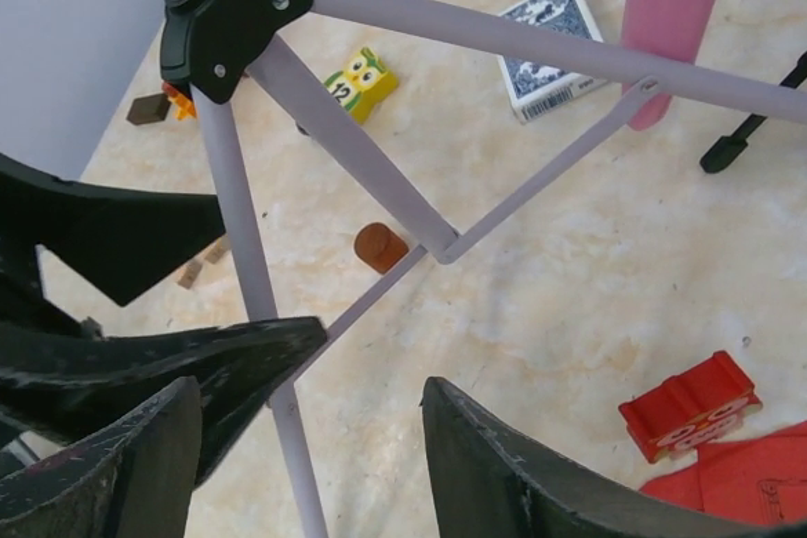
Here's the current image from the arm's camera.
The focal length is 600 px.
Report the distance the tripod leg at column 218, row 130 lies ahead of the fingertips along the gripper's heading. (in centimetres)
Roughly 11.1 centimetres.

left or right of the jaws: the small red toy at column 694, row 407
That's right.

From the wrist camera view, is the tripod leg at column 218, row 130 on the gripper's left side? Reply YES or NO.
YES

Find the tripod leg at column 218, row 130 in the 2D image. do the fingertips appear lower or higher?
In the 2D image, the fingertips appear lower than the tripod leg at column 218, row 130.

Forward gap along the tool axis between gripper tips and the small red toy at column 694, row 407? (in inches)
Roughly 1.7 inches.

